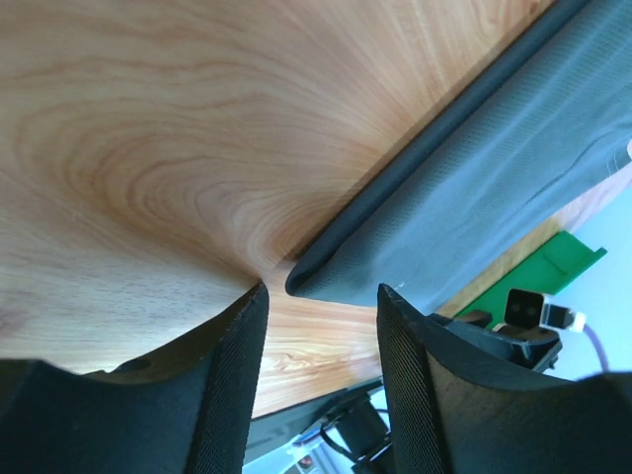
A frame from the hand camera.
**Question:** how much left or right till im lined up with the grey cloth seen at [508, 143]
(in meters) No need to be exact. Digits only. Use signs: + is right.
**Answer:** 0.07

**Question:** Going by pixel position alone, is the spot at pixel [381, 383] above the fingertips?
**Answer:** no

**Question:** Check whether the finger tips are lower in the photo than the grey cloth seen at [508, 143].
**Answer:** yes

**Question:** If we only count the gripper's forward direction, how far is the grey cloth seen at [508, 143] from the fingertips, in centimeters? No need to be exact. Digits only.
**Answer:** 4

